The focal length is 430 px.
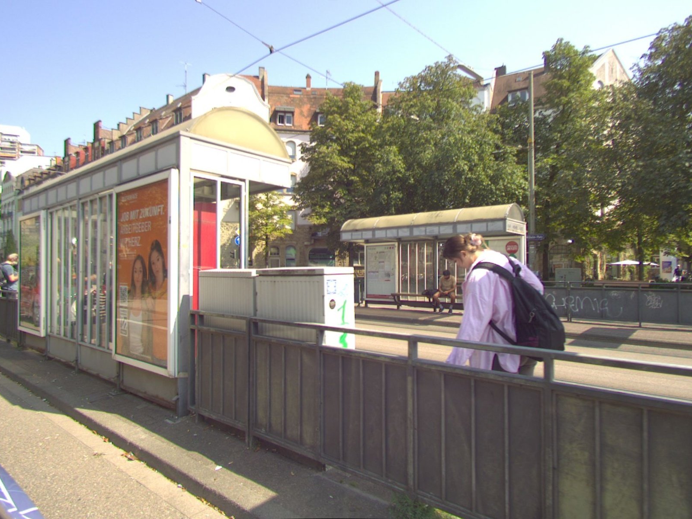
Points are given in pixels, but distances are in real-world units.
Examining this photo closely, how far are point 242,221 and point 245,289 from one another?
50.0 inches

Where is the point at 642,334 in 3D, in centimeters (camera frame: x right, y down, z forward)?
(570, 141, 847)

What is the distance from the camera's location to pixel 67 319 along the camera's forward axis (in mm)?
5742

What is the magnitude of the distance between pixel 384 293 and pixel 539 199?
12074mm

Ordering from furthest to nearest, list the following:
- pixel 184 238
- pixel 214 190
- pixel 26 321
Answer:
pixel 26 321
pixel 214 190
pixel 184 238

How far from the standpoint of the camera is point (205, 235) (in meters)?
4.33

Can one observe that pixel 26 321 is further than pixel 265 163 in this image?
Yes

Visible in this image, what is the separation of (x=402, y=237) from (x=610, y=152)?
37.7 ft

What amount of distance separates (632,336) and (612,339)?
1.08ft

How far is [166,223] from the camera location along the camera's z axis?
395cm

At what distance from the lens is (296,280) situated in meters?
3.05

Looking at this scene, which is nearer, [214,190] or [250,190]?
[214,190]

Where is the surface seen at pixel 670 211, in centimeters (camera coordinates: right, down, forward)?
(1341, -192, 1819)

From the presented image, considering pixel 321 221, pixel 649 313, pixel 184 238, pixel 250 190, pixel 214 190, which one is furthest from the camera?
pixel 321 221

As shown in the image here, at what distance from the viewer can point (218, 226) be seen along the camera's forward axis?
4.23 metres

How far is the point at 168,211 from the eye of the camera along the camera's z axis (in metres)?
3.93

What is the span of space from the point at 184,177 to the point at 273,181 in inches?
42.2

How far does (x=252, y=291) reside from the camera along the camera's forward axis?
132 inches

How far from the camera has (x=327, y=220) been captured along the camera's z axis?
88.0 ft

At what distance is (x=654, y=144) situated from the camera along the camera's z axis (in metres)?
17.4

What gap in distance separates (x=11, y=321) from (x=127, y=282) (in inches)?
199

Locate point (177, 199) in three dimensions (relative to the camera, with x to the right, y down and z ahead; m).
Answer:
(-1.53, -0.53, 3.87)
